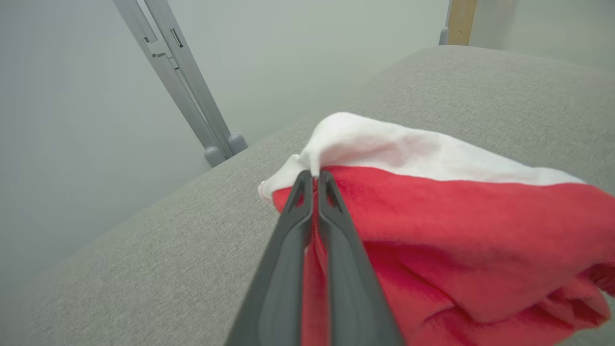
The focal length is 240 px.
Q1. What's the distance from my viewpoint to pixel (73, 228) in centimeters? Leave out the unit.
A1. 48.8

Q2. Can you tell me whether pixel (137, 47) or pixel (197, 126) is closer to the camera?
A2. pixel (137, 47)

Q3. Say the depth of pixel (95, 16). (in centimeters) Leave out the unit.
A3. 36.2

Q4. Not the pixel distance, the real one: how far is pixel (137, 47) from pixel (73, 228) in centimeters? Leave out the unit.
A4. 41.4

Q5. Camera-to-pixel (398, 30) range in centimeters? Leave out the unit.
A5. 77.7

Q6. Could you estimate how far pixel (338, 90) is from the camera in centimeters? Leave out the unit.
A6. 75.2

Q7. Work out how far pixel (136, 86) is from the camera's viewpoint. (in centimeters) Leave out the unit.
A7. 44.3

Q8. Next, the distance between pixel (398, 30) and pixel (95, 16). (in centimeters) Leave out the unit.
A8. 80.1

